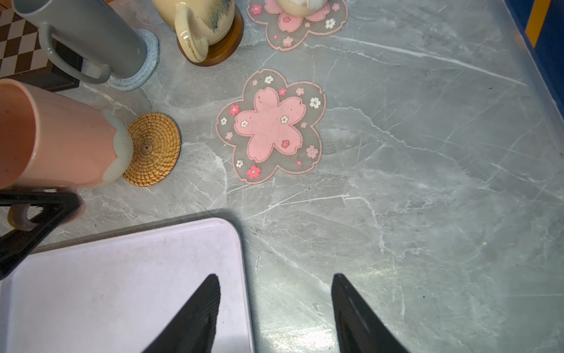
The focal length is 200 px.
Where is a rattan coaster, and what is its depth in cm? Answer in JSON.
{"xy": [153, 130], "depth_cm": 30.1}
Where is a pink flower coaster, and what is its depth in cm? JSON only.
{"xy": [265, 124], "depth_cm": 27.3}
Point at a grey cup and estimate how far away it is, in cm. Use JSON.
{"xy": [83, 23], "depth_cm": 24.6}
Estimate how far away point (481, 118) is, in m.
0.225
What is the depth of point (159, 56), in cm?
33.2
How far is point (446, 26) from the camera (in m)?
0.251
